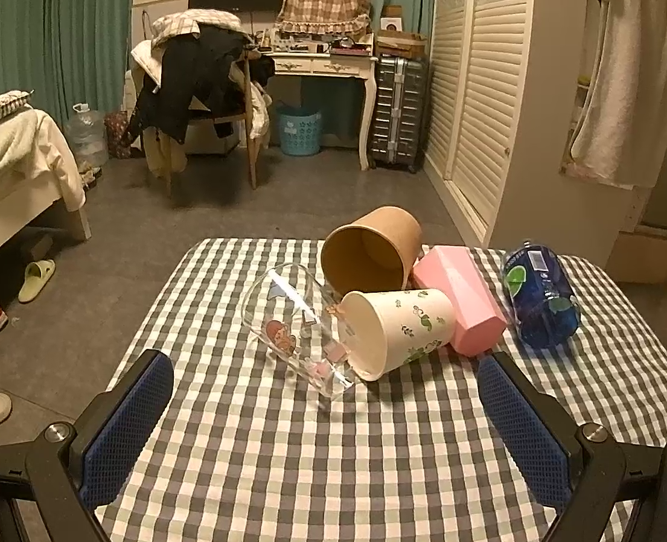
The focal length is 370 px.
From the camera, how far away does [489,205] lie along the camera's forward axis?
1334 millimetres

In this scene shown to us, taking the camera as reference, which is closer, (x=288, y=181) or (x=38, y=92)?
(x=288, y=181)

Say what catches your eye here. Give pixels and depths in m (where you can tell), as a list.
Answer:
- blue transparent cup [541, 297]
- clear glass [294, 328]
- pink faceted cup [460, 297]: 0.309 m
- brown paper cup [372, 249]: 0.397 m
- checked table [339, 469]: 0.226 m

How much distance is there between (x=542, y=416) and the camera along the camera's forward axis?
77 mm

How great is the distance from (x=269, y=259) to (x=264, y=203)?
1396 millimetres

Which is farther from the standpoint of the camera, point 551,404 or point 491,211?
point 491,211

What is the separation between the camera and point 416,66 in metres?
1.896

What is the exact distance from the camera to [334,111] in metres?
2.394

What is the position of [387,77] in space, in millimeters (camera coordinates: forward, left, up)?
(1942, -323, 1119)

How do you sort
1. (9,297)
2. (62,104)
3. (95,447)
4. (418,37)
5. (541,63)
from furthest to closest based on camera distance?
(62,104)
(418,37)
(9,297)
(541,63)
(95,447)

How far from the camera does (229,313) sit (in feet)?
1.150

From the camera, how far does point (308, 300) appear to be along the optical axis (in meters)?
0.282

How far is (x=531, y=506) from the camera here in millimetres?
193

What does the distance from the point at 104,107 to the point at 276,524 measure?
3397 millimetres

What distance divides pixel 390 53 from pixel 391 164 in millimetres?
715

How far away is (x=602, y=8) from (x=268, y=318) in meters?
1.352

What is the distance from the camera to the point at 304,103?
2.389m

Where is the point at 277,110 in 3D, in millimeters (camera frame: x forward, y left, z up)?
(2346, 380, 1086)
